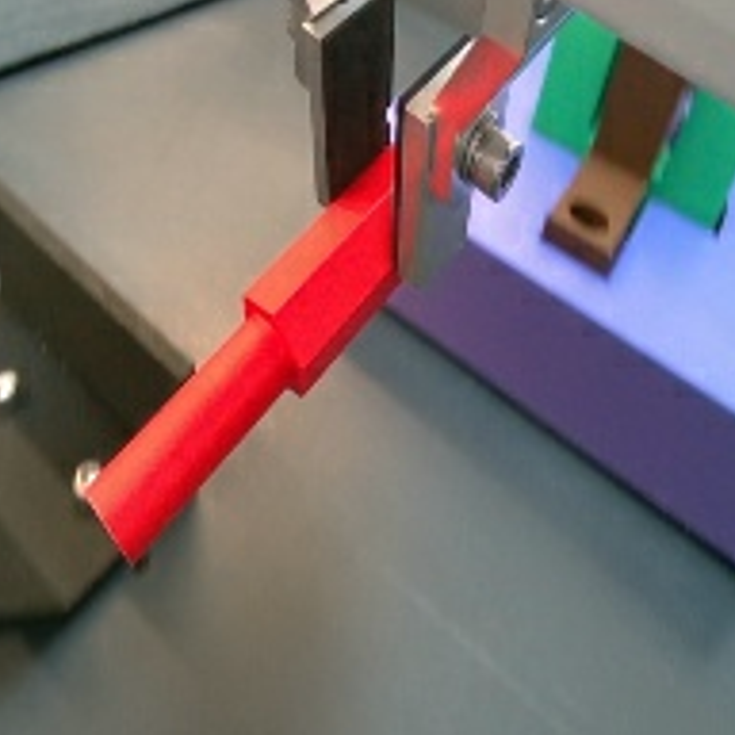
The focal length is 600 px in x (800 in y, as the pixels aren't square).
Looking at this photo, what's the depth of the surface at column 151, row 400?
8.3 in.
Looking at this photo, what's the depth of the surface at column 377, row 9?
5.3 in.
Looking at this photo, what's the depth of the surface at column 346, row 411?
10.5 in.
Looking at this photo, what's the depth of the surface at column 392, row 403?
10.7 in.
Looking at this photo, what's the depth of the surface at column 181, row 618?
8.0 in.
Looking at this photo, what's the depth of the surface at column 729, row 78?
2.4 in.
